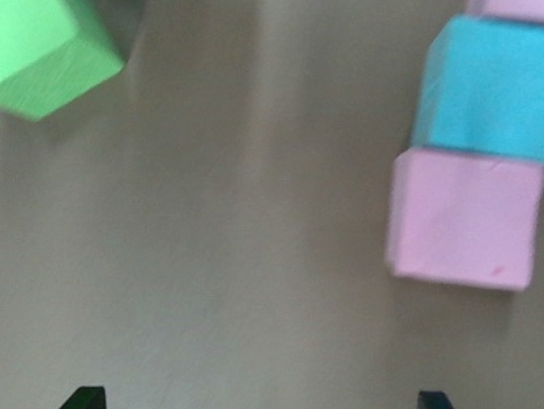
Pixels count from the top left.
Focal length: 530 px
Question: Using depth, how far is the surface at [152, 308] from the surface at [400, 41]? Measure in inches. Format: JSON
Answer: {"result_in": 8.4}

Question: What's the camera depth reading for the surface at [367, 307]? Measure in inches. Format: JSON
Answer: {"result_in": 12.2}

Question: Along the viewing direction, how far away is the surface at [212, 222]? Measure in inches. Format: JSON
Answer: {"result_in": 12.3}

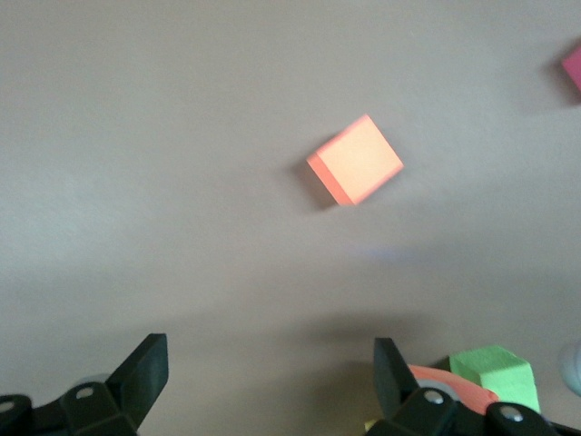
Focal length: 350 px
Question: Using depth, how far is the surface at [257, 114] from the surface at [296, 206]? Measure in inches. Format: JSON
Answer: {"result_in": 4.2}

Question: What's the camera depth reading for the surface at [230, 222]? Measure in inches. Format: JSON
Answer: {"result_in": 14.9}

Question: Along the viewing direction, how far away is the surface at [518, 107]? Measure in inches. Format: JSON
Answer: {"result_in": 16.4}

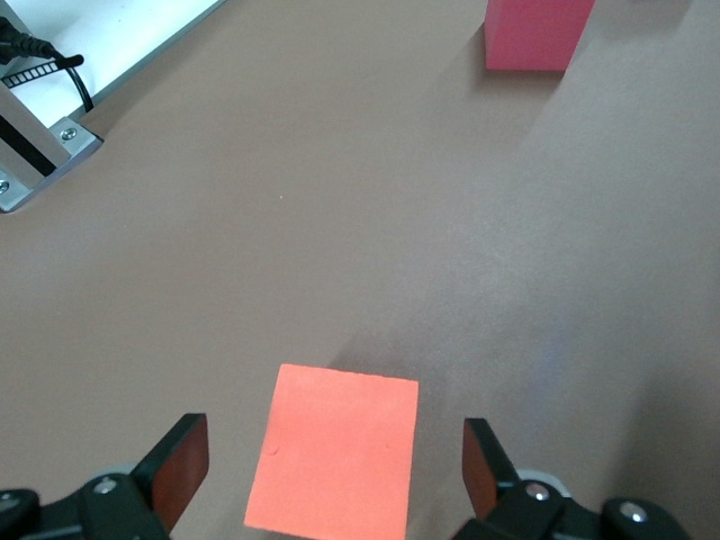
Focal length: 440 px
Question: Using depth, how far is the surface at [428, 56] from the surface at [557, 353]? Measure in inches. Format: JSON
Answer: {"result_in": 9.9}

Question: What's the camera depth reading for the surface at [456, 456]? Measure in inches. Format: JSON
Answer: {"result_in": 8.7}

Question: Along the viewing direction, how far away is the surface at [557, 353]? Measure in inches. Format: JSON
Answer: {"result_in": 9.4}

